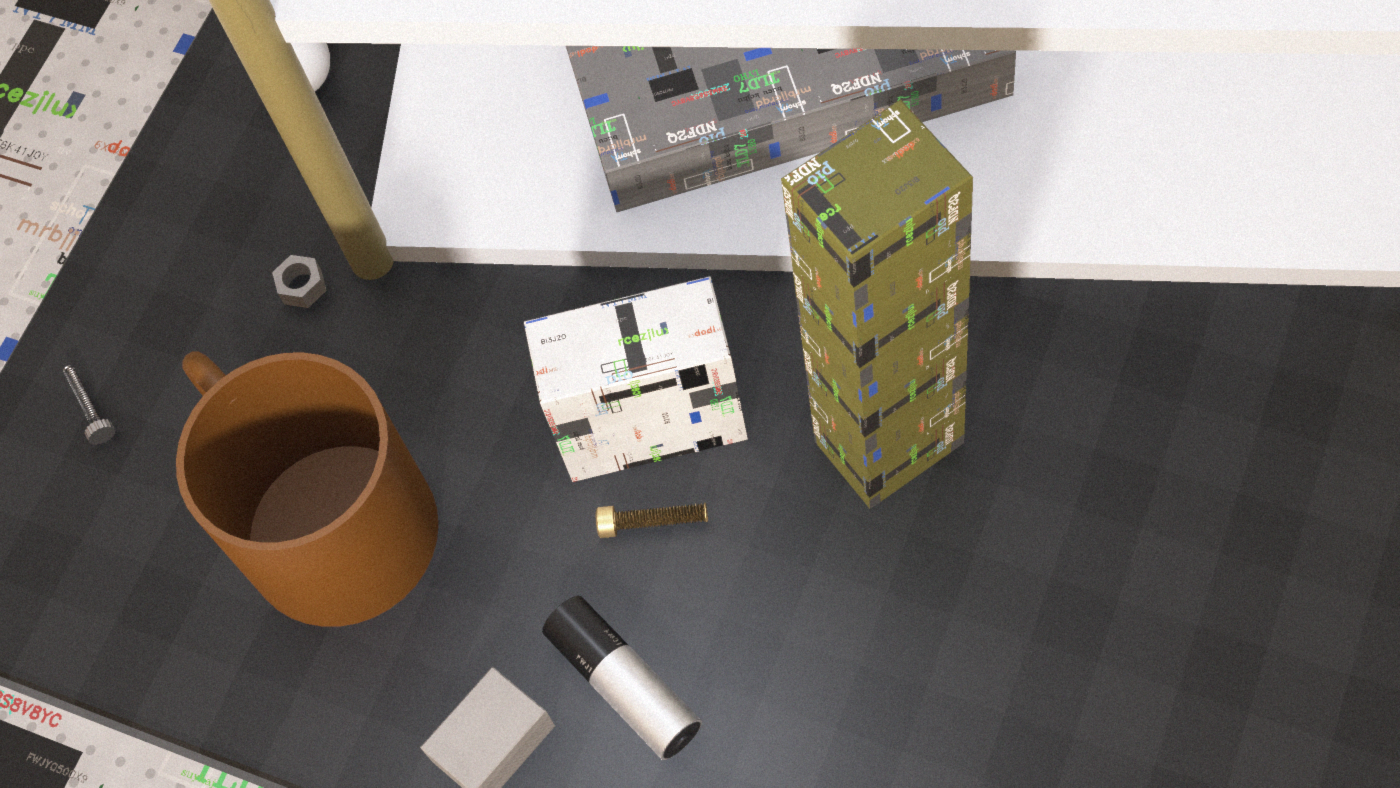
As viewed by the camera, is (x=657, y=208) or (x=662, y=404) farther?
(x=657, y=208)

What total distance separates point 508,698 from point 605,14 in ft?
0.846

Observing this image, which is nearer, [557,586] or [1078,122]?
[557,586]

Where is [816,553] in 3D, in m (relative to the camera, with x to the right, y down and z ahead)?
(0.046, 0.063, 0.796)

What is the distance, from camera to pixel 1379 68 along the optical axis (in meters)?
0.850

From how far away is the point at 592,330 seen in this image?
2.503ft

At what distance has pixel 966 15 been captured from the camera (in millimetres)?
688

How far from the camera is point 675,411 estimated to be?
0.783 m

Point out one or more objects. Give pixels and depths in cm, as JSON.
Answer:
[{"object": "battery", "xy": [621, 677], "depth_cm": 76.1}, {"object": "box", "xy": [636, 379], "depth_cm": 75.3}]

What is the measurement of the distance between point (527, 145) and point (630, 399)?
0.542ft

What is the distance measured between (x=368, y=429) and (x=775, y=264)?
0.183 m

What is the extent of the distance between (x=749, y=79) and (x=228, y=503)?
275 mm

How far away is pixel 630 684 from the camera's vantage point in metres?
0.759

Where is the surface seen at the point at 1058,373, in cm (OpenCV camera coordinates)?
(14.6, -0.8, 81.9)

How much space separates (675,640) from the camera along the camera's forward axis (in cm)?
78.7

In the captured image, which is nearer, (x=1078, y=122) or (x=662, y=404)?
(x=662, y=404)

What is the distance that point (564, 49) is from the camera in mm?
898

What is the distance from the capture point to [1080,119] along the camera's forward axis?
0.854m
